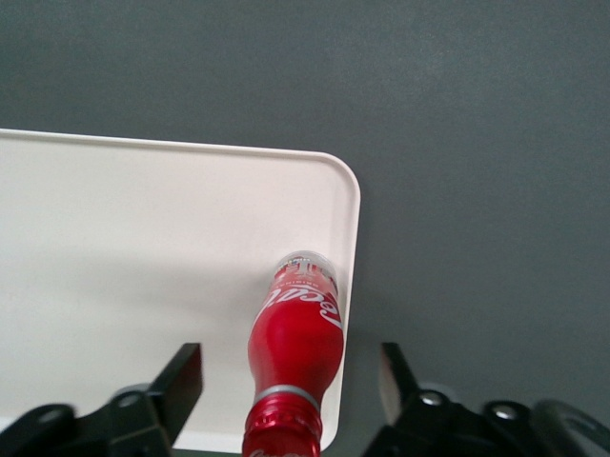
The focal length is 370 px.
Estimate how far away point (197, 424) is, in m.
0.316
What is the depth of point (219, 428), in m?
0.316
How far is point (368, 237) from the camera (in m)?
0.293
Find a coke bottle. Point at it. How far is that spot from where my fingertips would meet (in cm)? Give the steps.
Where the fingertips would meet: at (286, 355), depth ~ 15.5 cm
Coke bottle: at (295, 345), depth ~ 16.1 cm
Ahead = object depth - fingertip depth = 16.1 - 15.5 = 0.6 cm
Right of the fingertips ~ 0.4 cm
Down from the fingertips ~ -0.2 cm
Total distance = sqrt(ahead**2 + right**2 + down**2) = sqrt(0.6**2 + 0.4**2 + (-0.2)**2) = 0.7 cm
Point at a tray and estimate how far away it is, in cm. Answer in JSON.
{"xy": [143, 247], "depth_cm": 29.2}
